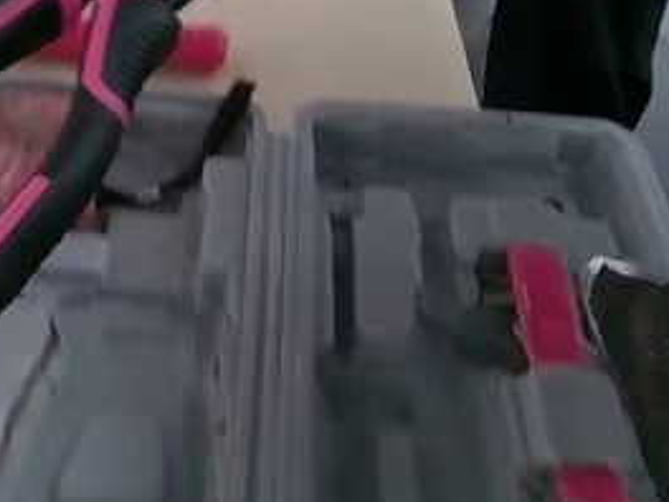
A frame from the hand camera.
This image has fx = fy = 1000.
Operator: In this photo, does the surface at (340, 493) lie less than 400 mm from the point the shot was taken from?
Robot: Yes.
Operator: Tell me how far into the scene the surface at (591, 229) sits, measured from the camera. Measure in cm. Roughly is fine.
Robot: Maybe 33 cm.
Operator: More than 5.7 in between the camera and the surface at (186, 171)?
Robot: Yes.
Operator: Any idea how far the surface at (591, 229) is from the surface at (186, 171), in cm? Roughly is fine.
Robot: About 13 cm apart.
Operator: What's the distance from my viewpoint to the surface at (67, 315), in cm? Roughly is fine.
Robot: I'd estimate 27 cm.
